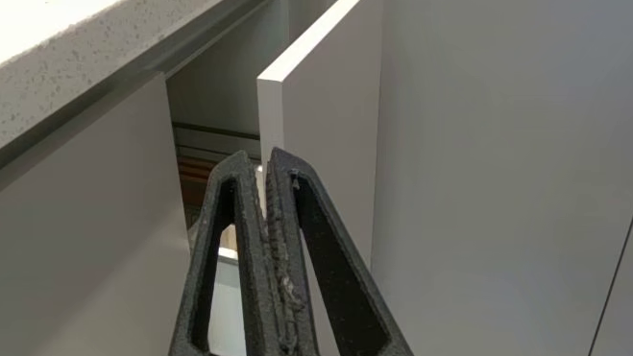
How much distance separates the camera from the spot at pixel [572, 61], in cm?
72.6 centimeters
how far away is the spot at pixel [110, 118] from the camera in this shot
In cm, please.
40.2 centimeters
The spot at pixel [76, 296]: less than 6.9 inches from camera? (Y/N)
N
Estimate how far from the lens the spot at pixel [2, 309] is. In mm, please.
331 millimeters
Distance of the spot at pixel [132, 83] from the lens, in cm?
42.6 centimeters
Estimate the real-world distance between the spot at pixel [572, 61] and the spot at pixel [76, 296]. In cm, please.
57.5 centimeters
